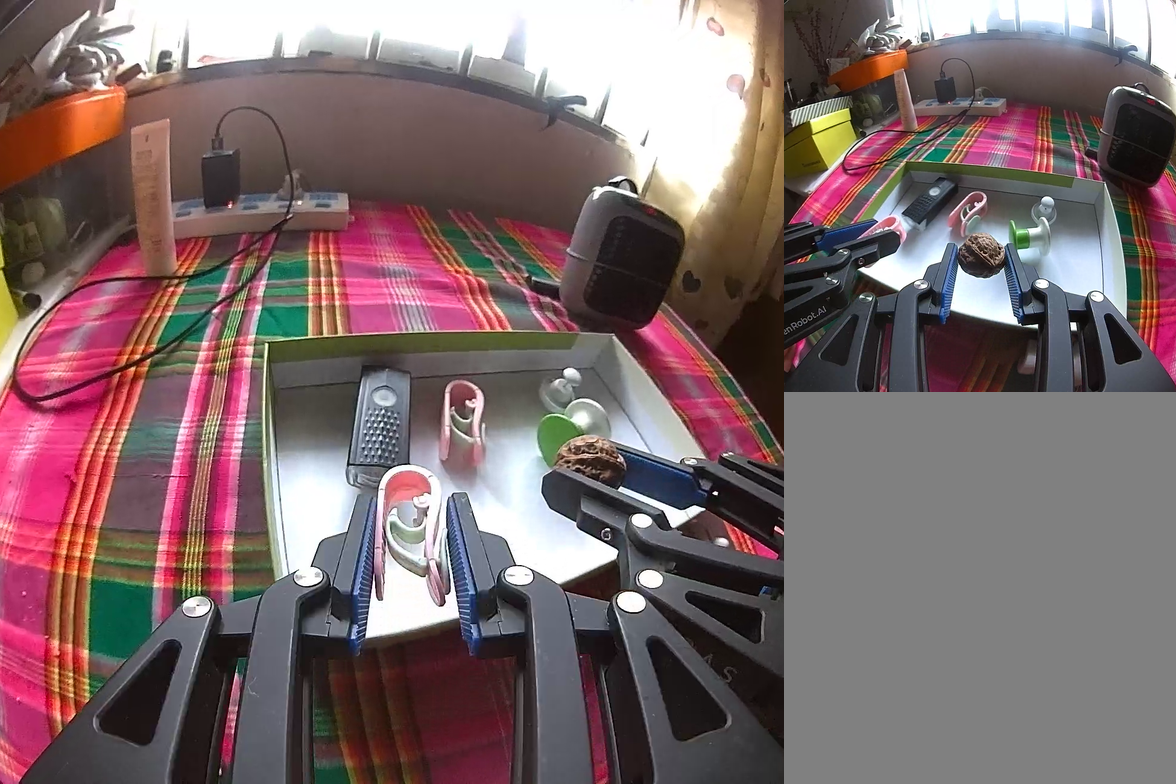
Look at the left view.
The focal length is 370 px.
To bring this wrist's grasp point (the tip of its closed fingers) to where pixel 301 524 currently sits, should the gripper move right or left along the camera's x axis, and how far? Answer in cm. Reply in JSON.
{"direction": "left", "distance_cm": 4.7}

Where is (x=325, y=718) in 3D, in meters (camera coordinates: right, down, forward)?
(-0.027, 0.120, 0.097)

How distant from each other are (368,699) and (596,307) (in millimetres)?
342

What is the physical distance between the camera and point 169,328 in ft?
0.771

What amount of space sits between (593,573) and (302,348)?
0.577 feet

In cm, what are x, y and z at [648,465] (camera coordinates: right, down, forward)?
(10.8, 3.0, 12.7)

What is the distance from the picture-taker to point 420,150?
47.1 centimetres

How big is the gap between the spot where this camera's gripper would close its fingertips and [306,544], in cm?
5.2

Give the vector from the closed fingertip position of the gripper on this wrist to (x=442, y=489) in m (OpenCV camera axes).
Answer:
(0.018, 0.006, 0.045)

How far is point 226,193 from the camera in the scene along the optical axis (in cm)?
35.2

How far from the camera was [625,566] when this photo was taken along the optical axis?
84 millimetres

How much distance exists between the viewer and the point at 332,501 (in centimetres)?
16.2

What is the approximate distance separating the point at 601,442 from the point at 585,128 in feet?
2.108

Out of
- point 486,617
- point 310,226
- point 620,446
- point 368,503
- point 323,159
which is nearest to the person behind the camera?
point 486,617

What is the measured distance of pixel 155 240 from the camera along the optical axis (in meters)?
0.259

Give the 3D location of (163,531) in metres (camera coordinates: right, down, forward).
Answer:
(-0.106, 0.062, 0.140)

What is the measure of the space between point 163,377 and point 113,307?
12.0 centimetres

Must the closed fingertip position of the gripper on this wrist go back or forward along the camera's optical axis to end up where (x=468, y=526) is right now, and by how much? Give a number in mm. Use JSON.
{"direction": "back", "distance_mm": 33}

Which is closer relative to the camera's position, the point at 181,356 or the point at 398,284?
the point at 181,356

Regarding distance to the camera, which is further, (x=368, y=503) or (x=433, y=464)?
(x=433, y=464)

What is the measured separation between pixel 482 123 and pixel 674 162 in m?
0.402

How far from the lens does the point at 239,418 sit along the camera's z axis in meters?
0.190

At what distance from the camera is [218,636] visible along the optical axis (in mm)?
60

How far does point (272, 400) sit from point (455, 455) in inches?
3.90

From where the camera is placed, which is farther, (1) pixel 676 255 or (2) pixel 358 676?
(1) pixel 676 255

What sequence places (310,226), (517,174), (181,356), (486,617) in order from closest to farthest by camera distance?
(486,617)
(181,356)
(310,226)
(517,174)

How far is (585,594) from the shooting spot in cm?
14.1
